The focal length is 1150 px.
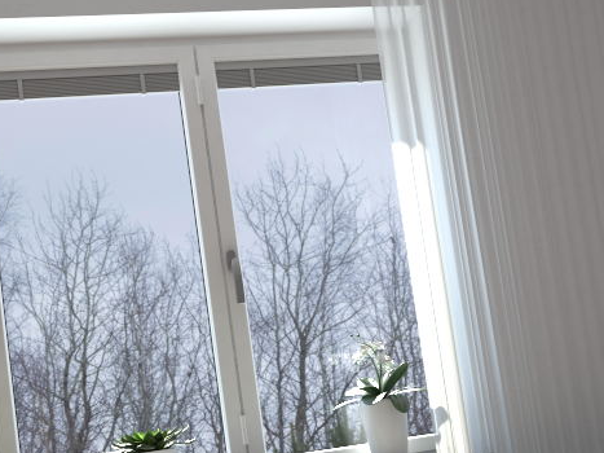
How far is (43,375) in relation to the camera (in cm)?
364

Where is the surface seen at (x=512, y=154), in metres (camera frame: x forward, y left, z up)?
(3.80, -0.70, 0.24)

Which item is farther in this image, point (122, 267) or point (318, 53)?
point (318, 53)

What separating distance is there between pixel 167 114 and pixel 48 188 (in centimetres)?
46

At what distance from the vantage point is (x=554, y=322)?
3718 mm

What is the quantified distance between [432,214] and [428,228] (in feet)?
0.20

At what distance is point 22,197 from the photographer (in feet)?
12.3

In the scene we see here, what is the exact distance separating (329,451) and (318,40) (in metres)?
1.41

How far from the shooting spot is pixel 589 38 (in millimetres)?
3941

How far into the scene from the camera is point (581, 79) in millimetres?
3905

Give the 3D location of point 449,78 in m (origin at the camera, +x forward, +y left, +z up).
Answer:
(3.77, -0.48, 0.48)

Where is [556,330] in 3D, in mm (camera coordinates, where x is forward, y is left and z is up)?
(3712, -837, -341)

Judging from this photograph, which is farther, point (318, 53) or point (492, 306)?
point (318, 53)

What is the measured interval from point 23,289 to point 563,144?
5.99ft

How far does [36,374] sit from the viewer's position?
363cm

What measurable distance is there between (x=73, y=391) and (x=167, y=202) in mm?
688

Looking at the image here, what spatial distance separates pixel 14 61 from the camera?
3781 millimetres

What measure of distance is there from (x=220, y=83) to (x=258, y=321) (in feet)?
2.67

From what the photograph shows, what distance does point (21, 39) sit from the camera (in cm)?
377

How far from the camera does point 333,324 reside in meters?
3.88
